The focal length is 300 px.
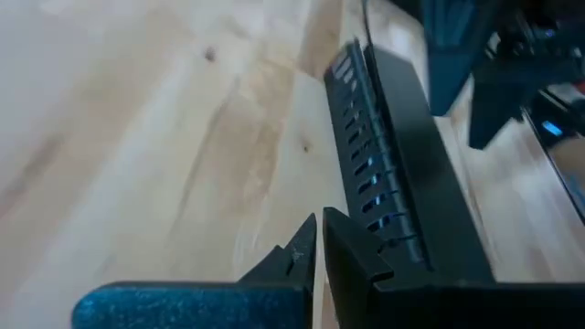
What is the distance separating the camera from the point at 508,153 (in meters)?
0.413

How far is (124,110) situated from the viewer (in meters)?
0.173

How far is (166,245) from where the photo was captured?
0.479 ft

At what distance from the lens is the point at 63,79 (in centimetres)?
16.5

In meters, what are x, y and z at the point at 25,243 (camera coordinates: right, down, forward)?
(-0.111, 0.032, 0.121)

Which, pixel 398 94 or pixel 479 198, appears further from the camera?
pixel 479 198

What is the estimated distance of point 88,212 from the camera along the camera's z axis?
137 millimetres

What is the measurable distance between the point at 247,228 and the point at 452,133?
0.301 metres

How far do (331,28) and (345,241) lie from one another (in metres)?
0.335

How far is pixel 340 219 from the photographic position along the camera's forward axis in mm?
91

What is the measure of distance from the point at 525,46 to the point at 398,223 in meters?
0.152

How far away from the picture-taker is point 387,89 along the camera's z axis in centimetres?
23.3

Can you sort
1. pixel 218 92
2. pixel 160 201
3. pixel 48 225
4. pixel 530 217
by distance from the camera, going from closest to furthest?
pixel 48 225
pixel 160 201
pixel 218 92
pixel 530 217

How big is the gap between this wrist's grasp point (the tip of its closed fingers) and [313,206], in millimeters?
92

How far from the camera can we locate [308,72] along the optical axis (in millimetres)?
283

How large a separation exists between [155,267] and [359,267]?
0.112 meters

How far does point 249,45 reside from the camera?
0.861ft

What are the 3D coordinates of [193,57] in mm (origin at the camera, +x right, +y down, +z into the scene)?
(-76, -83, 222)

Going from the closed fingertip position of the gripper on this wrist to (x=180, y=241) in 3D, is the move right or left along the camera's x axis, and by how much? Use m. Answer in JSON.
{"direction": "left", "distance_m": 0.068}

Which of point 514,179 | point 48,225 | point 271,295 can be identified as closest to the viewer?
point 271,295

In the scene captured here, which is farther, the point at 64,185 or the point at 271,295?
the point at 64,185

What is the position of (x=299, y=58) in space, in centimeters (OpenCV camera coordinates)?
(0.5, -10.5, 28.7)

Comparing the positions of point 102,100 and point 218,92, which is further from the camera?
point 218,92

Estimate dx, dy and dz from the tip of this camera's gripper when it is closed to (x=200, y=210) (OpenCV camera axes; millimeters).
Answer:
(-62, 5, 54)

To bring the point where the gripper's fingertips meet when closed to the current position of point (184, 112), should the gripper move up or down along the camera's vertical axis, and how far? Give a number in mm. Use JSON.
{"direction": "up", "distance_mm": 54}

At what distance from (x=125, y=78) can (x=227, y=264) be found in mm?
132

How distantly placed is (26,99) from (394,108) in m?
0.226
